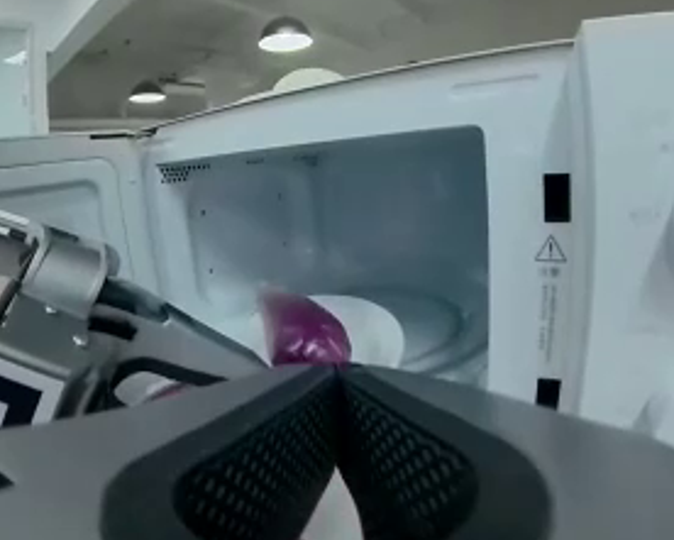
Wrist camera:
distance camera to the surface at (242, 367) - 18.1 cm
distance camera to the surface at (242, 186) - 41.9 cm
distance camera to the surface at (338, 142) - 21.0 cm
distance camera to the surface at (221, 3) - 318.3 cm
